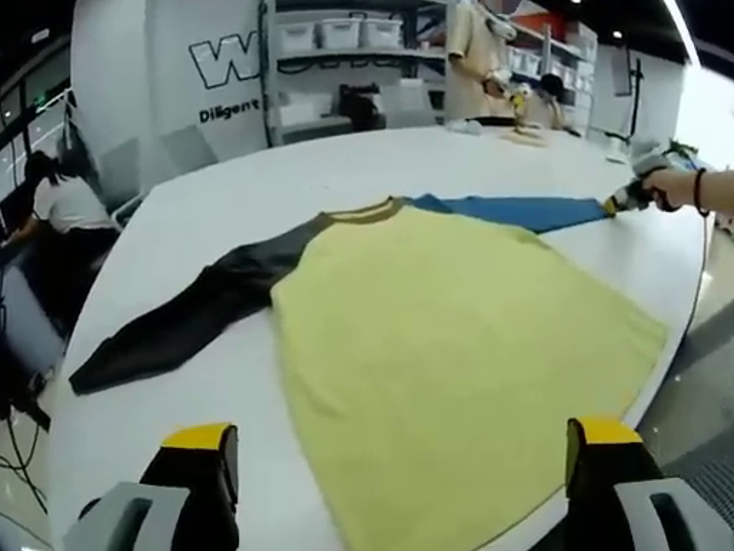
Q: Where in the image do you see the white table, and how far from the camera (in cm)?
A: column 221, row 219, 50.4 cm
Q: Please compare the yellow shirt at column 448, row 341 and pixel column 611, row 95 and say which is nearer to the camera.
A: The yellow shirt at column 448, row 341
